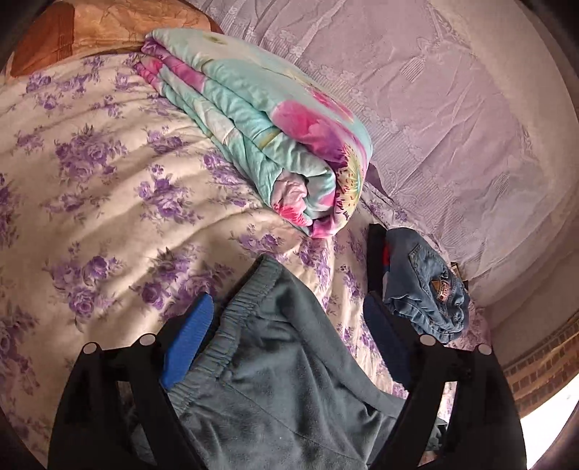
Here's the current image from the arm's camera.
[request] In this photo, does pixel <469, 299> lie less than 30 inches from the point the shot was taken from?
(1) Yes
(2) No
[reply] (1)
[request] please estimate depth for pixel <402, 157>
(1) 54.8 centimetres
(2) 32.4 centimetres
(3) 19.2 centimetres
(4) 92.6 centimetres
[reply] (1)
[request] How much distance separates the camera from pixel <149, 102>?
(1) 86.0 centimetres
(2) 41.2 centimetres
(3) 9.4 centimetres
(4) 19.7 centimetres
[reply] (4)
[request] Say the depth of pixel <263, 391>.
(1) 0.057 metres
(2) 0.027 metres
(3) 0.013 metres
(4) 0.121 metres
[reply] (4)
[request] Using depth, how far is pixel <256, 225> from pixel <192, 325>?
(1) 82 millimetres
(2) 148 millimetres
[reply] (2)
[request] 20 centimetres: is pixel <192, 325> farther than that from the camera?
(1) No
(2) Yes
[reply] (1)
